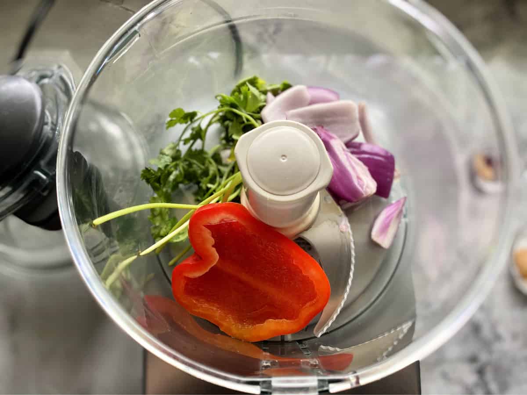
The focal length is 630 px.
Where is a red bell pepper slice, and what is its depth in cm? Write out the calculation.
Pixel: (247, 275)
Edges: (189, 237), (315, 315)
Apparent size = √((315 - 189)² + (315 - 237)²) = 148 px
True size ≈ 8.3 cm
Distance = focal length · true size / apparent size = 630 · 8.3 / 148 = 35.3 cm
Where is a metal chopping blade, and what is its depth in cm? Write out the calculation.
Pixel: (332, 256)
Edges: (324, 189), (326, 331)
Apparent size = √((326 - 324)² + (331 - 189)²) = 142 px
True size ≈ 8.5 cm
Distance = focal length · true size / apparent size = 630 · 8.5 / 142 = 37.7 cm
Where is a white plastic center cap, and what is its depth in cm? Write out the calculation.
Pixel: (282, 174)
Edges: (275, 121), (292, 236)
Apparent size = √((292 - 275)² + (236 - 121)²) = 116 px
True size ≈ 5.9 cm
Distance = focal length · true size / apparent size = 630 · 5.9 / 116 = 32.0 cm
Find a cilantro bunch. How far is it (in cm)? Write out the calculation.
Pixel: (200, 159)
Edges: (150, 221), (261, 79)
Apparent size = √((261 - 150)² + (221 - 79)²) = 180 px
True size ≈ 11.4 cm
Distance = focal length · true size / apparent size = 630 · 11.4 / 180 = 39.9 cm
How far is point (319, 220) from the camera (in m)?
0.38
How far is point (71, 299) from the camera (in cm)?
47.5
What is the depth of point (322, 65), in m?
0.48
